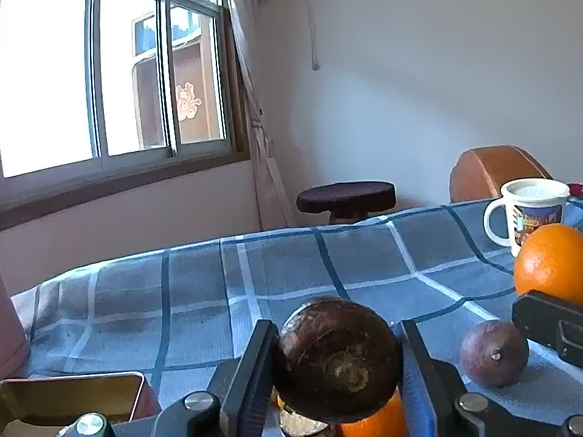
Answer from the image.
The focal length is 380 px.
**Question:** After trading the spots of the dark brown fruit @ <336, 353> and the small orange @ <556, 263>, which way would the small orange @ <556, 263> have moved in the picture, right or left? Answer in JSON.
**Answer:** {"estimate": "left"}

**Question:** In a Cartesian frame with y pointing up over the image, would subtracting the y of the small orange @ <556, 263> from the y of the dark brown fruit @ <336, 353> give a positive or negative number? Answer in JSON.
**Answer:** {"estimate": "negative"}

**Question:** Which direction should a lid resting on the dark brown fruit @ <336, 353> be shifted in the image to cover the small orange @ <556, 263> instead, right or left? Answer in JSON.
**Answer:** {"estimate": "right"}

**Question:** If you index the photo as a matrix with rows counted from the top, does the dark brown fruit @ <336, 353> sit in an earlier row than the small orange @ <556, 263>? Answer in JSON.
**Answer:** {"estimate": "no"}

